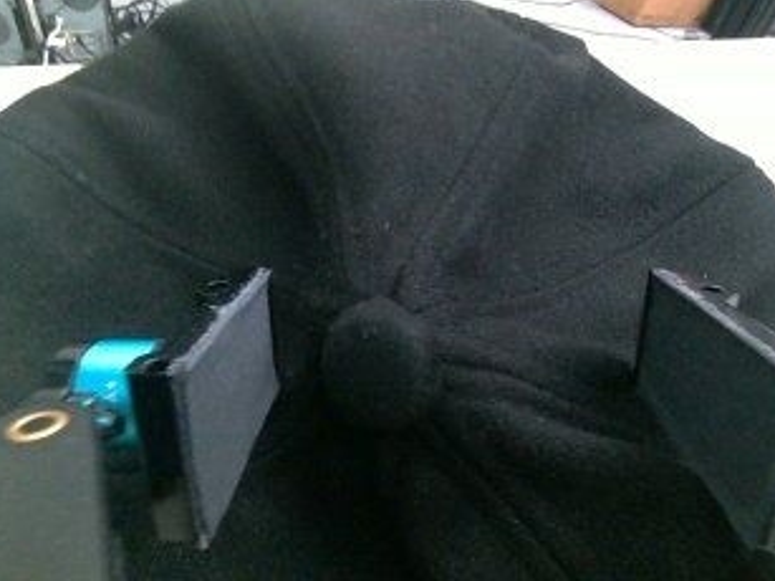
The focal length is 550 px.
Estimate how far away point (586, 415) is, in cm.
8.7
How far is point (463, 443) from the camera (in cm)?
8.3
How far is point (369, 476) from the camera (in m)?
0.091
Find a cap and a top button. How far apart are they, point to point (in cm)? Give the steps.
Cap: pixel (400, 165), depth ≈ 10.3 cm
Top button: pixel (374, 357), depth ≈ 8.1 cm
Difference across the image ≈ 3.3 cm
Depth difference = 10.3 - 8.1 = 2.2 cm
Distance = sqrt(difference across the image^2 + depth difference^2) = sqrt(3.3^2 + 2.2^2) = 4.0 cm
